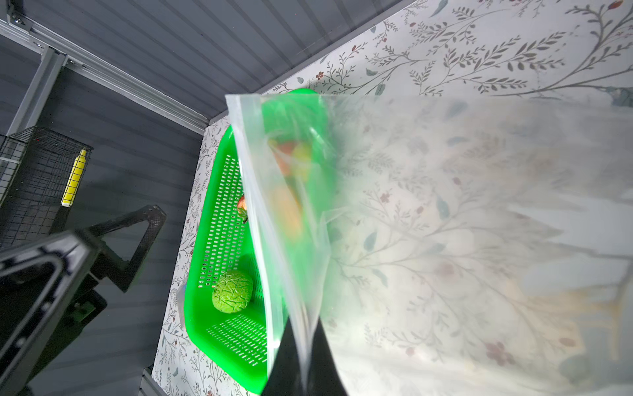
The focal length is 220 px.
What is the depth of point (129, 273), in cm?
20.5
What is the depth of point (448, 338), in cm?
22.9
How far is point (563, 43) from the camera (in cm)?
23.0
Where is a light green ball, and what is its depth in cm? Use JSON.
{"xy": [234, 286], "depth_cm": 38.1}
